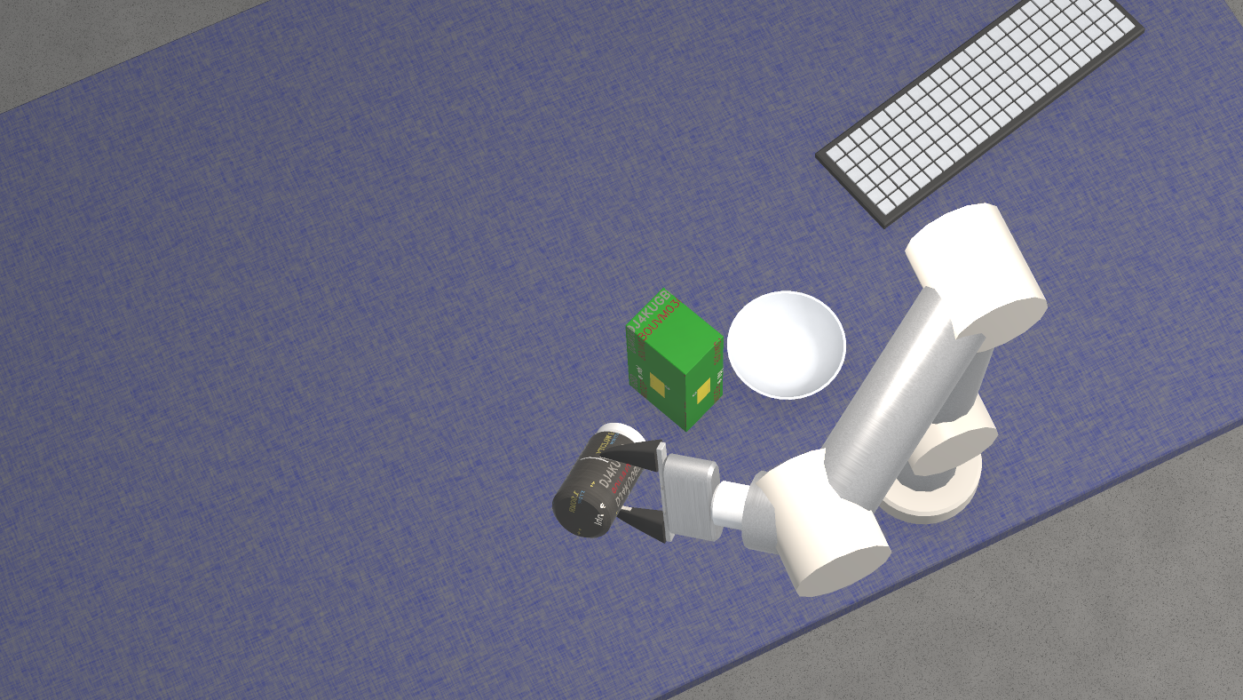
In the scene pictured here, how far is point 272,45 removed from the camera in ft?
11.15

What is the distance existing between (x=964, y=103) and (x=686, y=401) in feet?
1.83

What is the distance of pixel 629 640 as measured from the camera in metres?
3.06

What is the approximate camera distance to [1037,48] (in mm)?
3349

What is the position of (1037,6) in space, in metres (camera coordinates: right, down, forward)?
(0.525, -0.433, 3.374)

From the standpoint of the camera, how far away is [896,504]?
10.122ft

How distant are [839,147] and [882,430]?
74.0 cm

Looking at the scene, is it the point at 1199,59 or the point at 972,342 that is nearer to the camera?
the point at 972,342

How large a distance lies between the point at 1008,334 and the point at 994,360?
512mm

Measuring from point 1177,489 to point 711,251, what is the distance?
0.94 m

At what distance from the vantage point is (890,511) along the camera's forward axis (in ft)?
10.18

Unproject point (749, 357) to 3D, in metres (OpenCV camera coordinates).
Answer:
(0.153, 0.009, 3.194)

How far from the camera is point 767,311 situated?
3204 millimetres

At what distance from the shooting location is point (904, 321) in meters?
2.67

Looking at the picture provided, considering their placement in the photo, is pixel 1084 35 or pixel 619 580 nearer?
pixel 619 580

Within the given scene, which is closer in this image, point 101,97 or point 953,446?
point 953,446

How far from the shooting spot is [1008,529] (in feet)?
10.20
